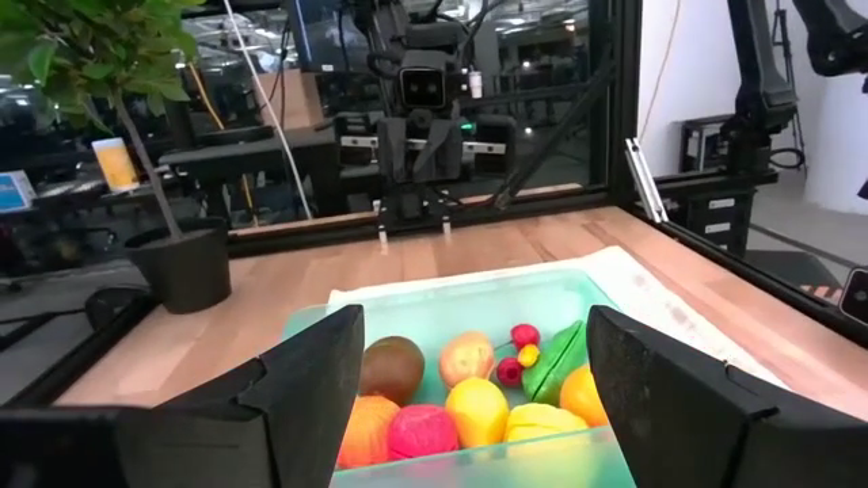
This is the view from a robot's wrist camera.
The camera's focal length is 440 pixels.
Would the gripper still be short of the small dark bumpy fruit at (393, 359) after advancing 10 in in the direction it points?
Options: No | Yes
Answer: No
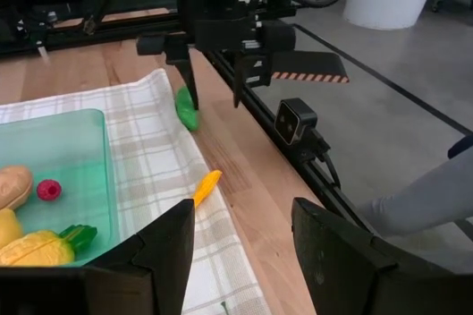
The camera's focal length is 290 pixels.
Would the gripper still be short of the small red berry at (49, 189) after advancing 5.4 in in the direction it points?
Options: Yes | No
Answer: Yes
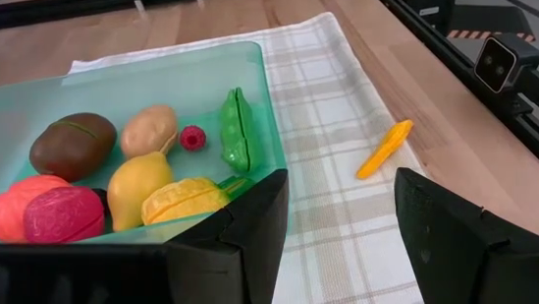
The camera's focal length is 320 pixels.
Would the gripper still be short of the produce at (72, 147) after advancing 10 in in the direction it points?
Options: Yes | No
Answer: No
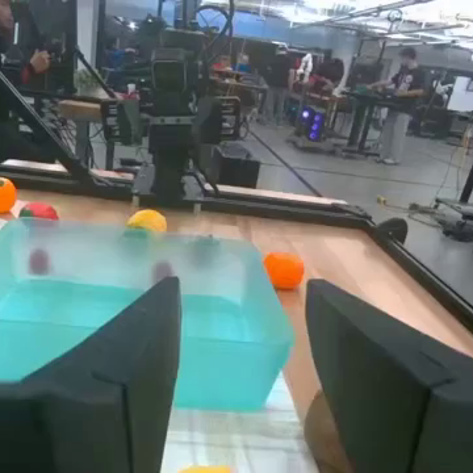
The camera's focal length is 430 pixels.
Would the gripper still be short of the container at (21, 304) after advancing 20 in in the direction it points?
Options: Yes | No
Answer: No
